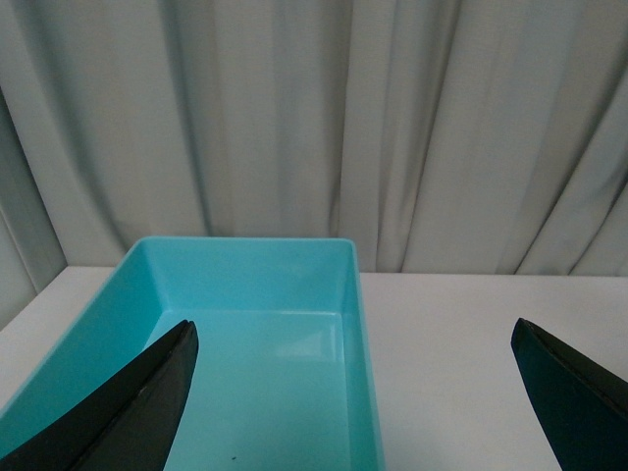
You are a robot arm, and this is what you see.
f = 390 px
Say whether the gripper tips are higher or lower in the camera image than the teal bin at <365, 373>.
higher
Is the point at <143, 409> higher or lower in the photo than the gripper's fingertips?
lower
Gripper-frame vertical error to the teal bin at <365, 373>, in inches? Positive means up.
-6
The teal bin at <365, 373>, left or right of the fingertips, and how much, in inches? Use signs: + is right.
1
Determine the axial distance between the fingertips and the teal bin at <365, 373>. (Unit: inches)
5
